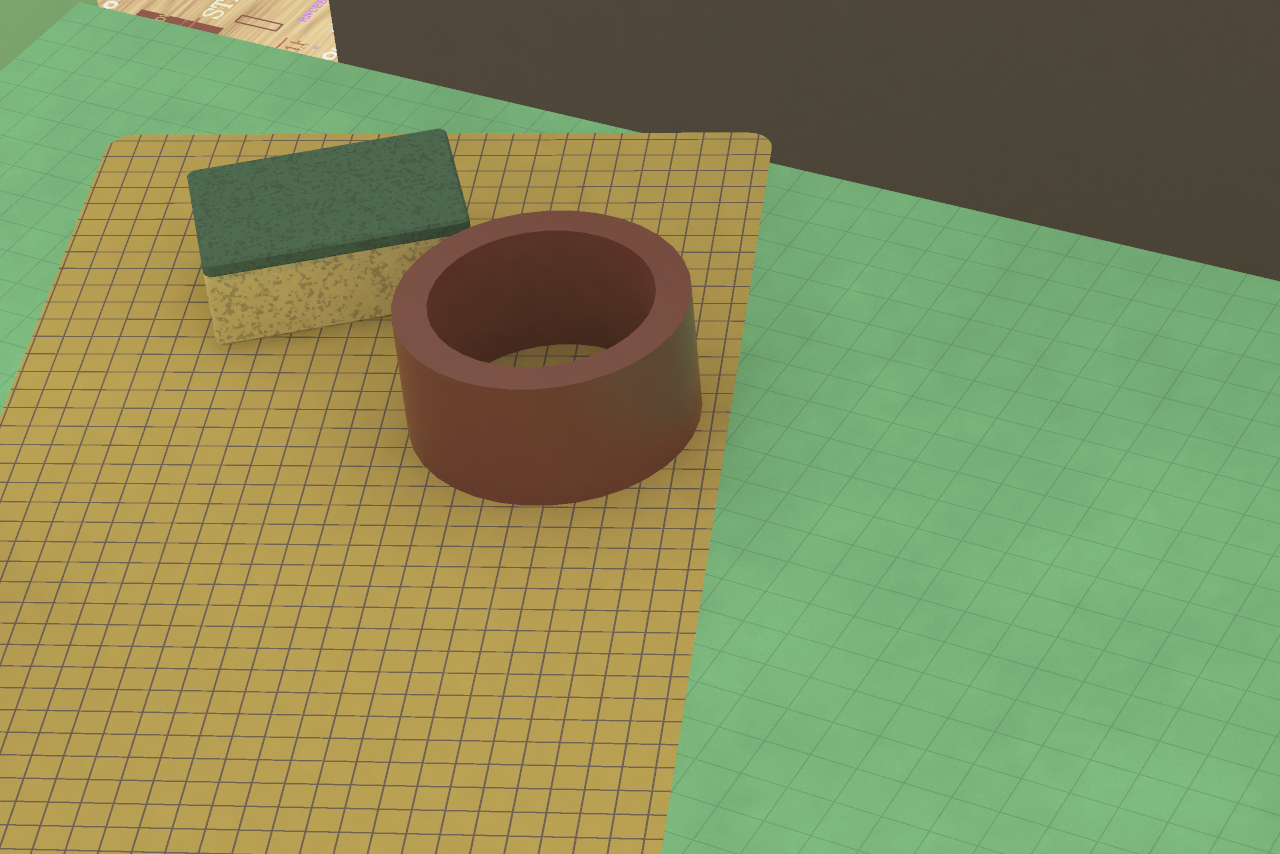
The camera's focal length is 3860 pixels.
Question: Can you estimate how wide the sponge actually is (metres)? A rough figure will do.
Answer: 0.1 metres

Question: How broad is the roll of tape (metres)? A rough figure will do.
Answer: 0.1 metres

